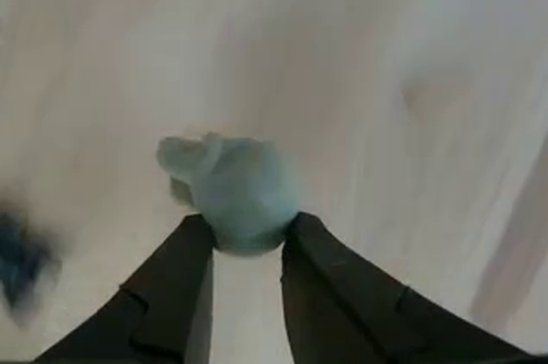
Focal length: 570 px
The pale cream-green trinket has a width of 0.020 m.
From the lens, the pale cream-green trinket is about 0.104 m away.
